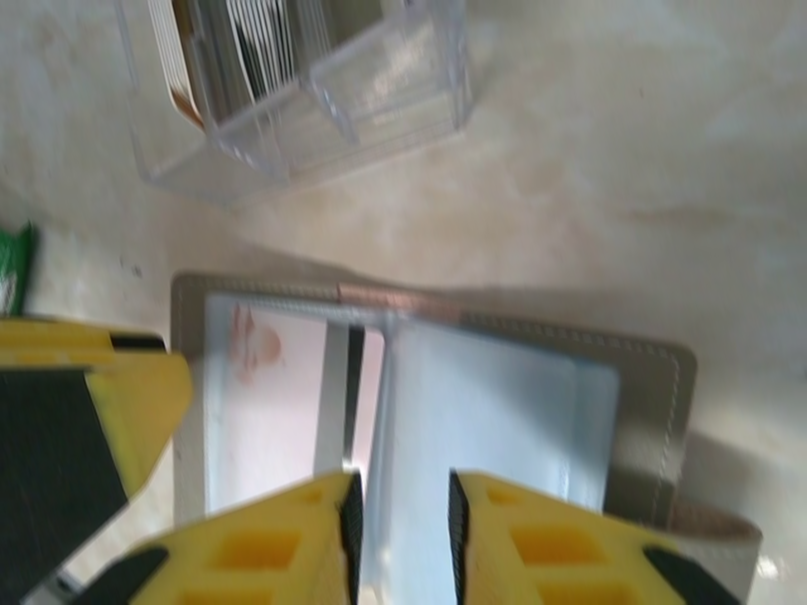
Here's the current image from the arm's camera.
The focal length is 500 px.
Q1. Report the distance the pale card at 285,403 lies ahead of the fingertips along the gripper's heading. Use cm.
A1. 6.7 cm

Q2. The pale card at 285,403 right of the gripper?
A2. No

